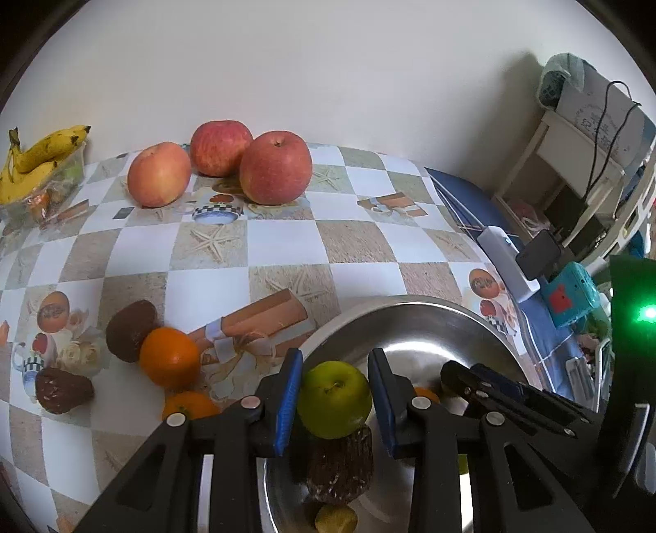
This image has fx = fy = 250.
closest to lens, the spot at 124,328 or the shiny steel bowl near 410,312: the spot at 124,328
the spot at 404,96 distance to camera: 31 cm
estimated depth of the spot at 233,358: 16 cm
